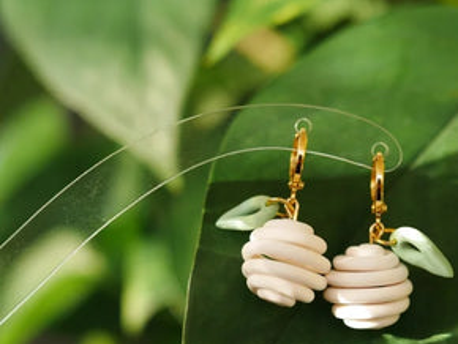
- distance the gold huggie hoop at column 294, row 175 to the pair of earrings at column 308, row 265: 1 in
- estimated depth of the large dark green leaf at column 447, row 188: 10 in
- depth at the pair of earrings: 10 in
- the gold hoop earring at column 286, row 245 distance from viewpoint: 10 in
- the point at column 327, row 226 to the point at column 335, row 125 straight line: 1 in
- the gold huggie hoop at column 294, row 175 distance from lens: 10 in
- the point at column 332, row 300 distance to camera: 10 in
